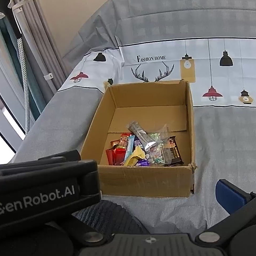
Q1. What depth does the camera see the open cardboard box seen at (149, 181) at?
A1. approx. 0.459 m

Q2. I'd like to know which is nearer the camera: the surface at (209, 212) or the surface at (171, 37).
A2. the surface at (209, 212)

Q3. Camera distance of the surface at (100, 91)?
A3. approx. 0.715 m

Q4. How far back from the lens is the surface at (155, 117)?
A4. approx. 0.690 m

